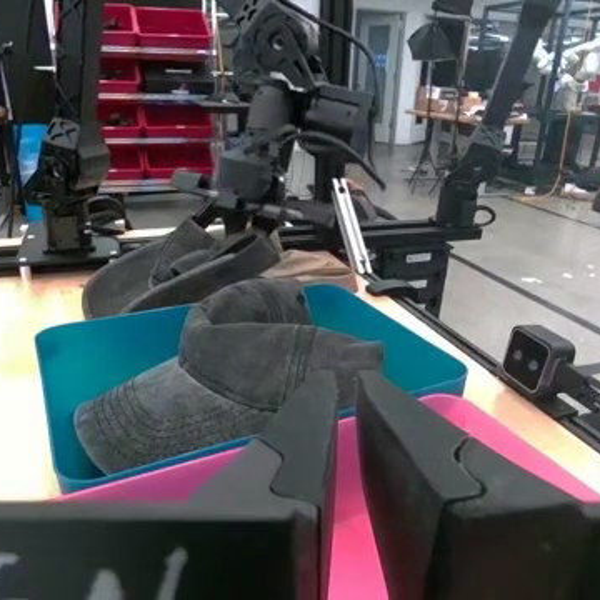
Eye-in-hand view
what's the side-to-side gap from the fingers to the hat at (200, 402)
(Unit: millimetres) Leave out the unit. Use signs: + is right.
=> -70
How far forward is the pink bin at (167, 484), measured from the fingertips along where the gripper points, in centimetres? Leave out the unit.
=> 10.7
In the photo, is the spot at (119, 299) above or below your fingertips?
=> above
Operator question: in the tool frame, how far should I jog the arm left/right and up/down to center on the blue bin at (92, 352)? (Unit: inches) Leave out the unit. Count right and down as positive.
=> -6.7, 4.7
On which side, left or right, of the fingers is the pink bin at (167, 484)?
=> left
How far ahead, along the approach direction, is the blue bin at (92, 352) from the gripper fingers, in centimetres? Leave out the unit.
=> 27.7
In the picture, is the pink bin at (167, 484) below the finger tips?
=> yes
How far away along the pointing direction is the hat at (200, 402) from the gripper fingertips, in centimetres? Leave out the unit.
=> 18.8
